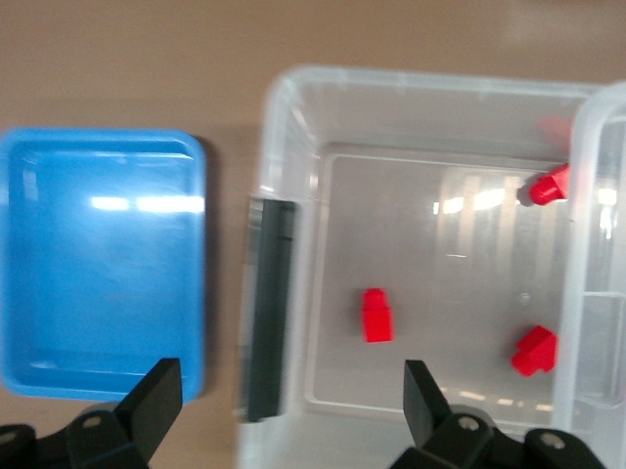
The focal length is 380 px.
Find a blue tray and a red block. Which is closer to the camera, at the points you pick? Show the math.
Blue tray: pixel (103, 205), depth: about 47.5 cm
Red block: pixel (375, 312), depth: about 41.9 cm
Depths: 41.9 < 47.5
Closer to the camera: red block
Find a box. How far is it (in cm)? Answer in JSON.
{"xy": [396, 173], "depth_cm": 44.4}
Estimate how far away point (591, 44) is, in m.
0.424
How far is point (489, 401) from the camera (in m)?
0.452
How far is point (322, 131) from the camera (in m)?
0.410
